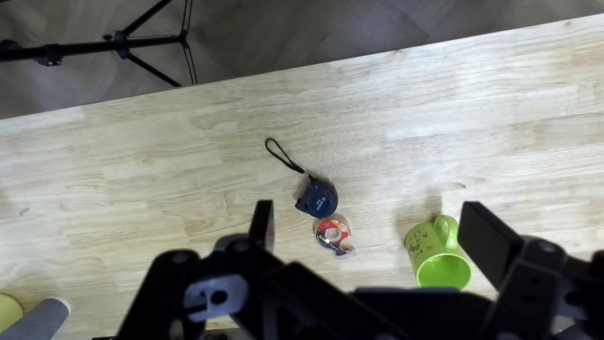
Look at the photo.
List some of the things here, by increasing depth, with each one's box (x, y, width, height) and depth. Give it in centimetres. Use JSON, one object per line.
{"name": "dark blue tape measure", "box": [265, 137, 73, 82], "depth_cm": 57.9}
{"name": "black tripod", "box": [0, 0, 198, 87], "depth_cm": 61.3}
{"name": "red tape dispenser", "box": [314, 215, 42, 44], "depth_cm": 62.5}
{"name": "green mug", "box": [404, 215, 67, 74], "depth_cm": 63.5}
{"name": "gray cylindrical object", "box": [0, 298, 70, 42], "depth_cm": 69.8}
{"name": "yellow round object", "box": [0, 294, 24, 39], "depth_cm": 75.1}

